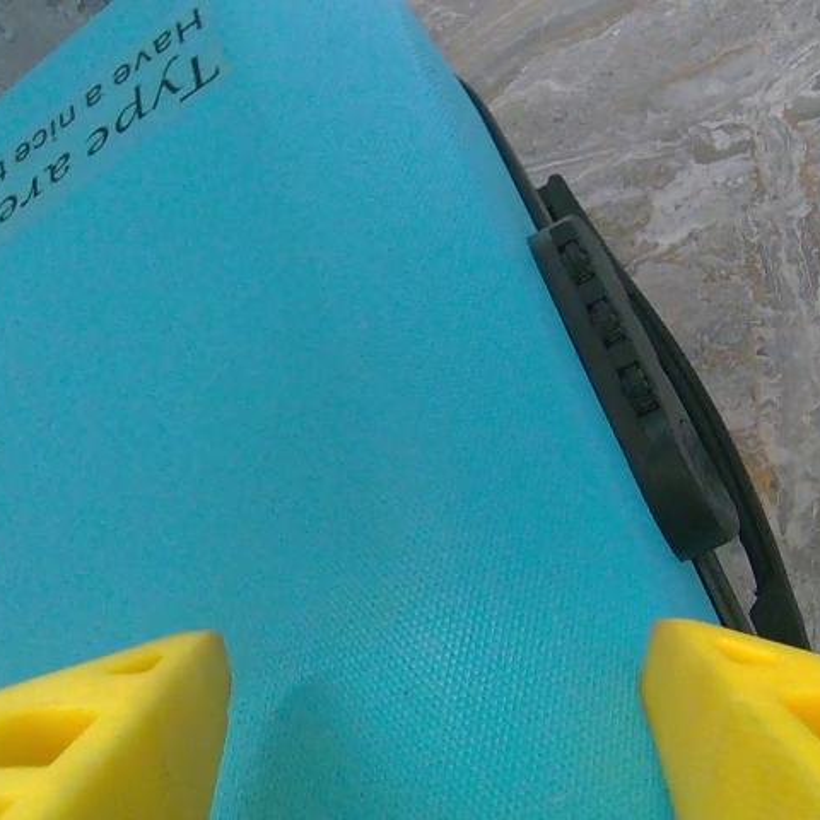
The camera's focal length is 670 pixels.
Measuring how far the black side handle at (629, 393) is from the bare shell at (296, 429), with the tape's end hooked on the black side handle at (629, 393), which way does the tape run across the photo: right or left? Left.
Suppose the bare shell at (296, 429) stays put and the black side handle at (629, 393) is blown toward it. Would the black side handle at (629, 393) drift to the right in the photo? No.
